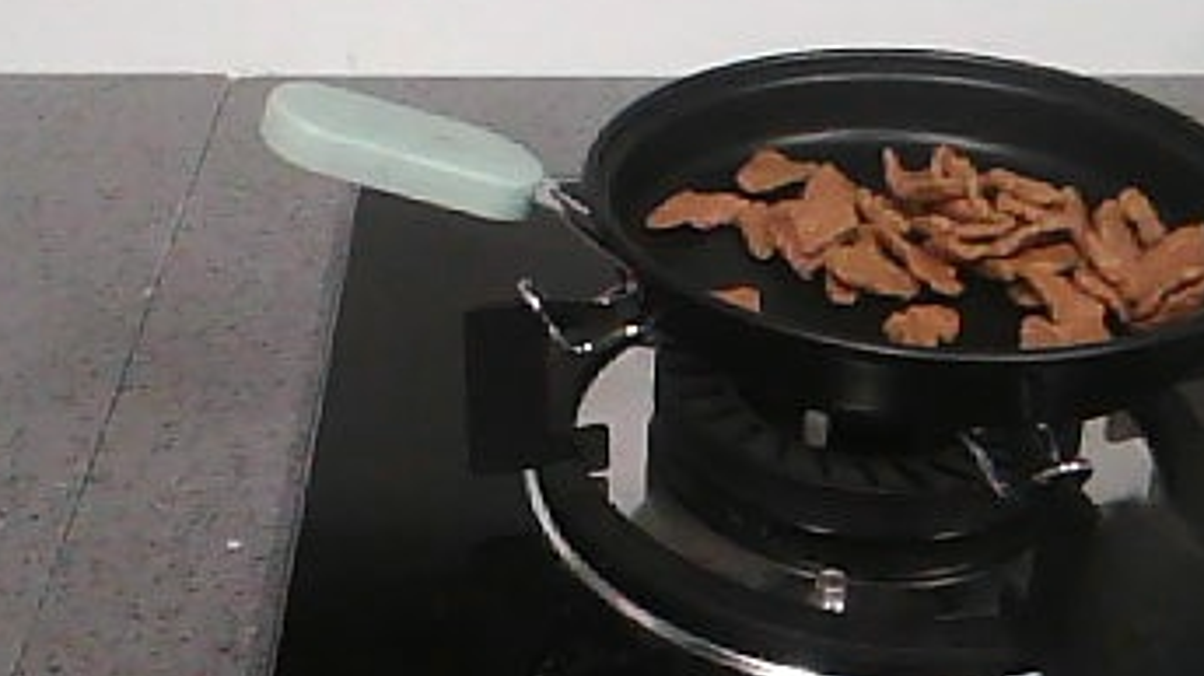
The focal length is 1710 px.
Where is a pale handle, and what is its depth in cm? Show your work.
Location: (351, 138)
Edges: (263, 111), (536, 189)
Size in the image = sqrt((536 - 263)^2 + (189 - 111)^2) = 284 px
Physical size ≈ 6.3 cm
Depth = focal length * physical size / size in the image = 1710 * 6.3 / 284 = 37.9 cm
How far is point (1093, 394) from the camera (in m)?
0.362
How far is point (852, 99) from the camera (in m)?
0.488
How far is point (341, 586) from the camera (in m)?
0.422
